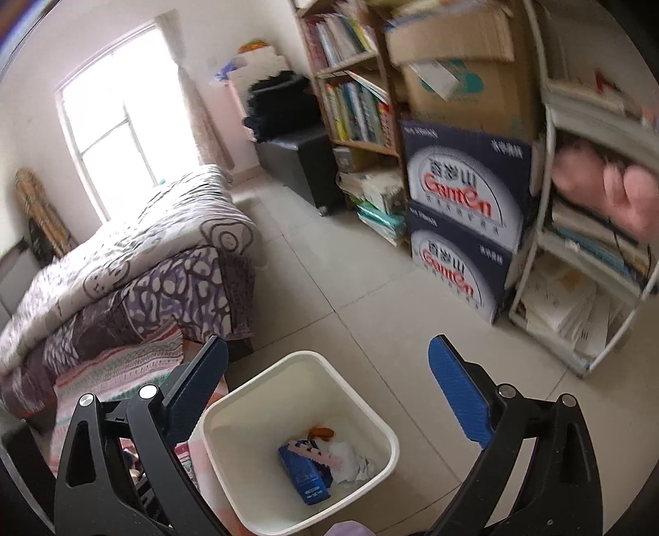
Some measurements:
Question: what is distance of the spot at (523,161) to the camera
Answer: 318 mm

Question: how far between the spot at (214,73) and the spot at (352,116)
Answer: 1851 mm

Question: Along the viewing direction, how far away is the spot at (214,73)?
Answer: 1638 mm

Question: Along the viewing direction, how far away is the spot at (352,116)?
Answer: 850 mm

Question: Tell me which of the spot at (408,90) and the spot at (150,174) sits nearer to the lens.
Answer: The spot at (408,90)

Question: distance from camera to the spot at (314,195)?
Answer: 1160 mm

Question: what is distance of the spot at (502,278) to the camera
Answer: 481 mm

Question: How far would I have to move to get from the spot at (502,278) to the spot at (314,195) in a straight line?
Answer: 901 mm

